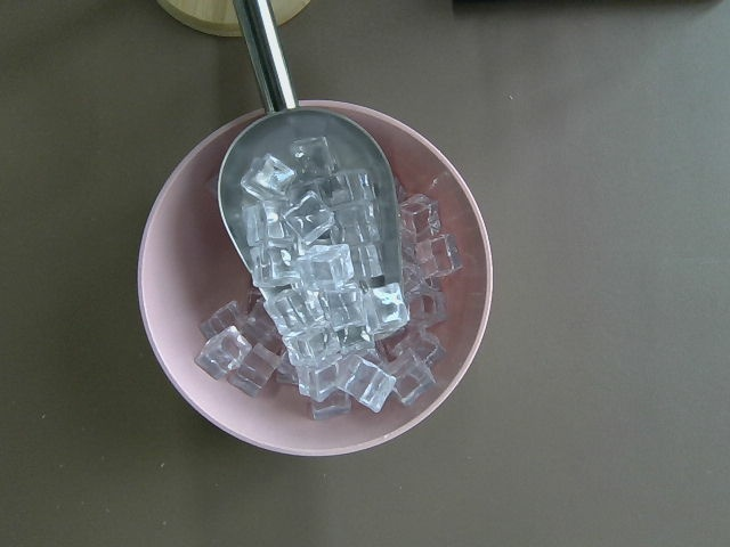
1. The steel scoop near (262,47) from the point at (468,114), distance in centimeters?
A string stretched from the steel scoop near (262,47) to the point at (468,114) would measure 17.8 cm.
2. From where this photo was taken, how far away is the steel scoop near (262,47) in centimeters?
From the lens, the steel scoop near (262,47) is about 27.5 cm away.
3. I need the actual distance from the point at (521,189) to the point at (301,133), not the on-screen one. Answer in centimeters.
From the point at (521,189) to the point at (301,133) it is 18.1 cm.
